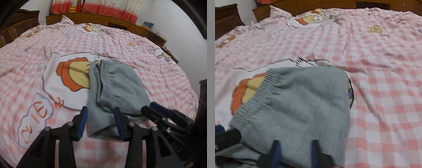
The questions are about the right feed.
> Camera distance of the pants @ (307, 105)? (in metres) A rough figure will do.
About 0.18 metres.
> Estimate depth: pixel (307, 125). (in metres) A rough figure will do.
About 0.15 metres from the camera.
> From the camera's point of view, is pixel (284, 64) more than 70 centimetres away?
nope
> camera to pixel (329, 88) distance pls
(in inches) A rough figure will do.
Approximately 8 inches.
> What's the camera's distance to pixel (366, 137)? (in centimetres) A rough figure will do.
It's about 16 centimetres away.
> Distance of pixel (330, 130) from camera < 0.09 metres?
nope
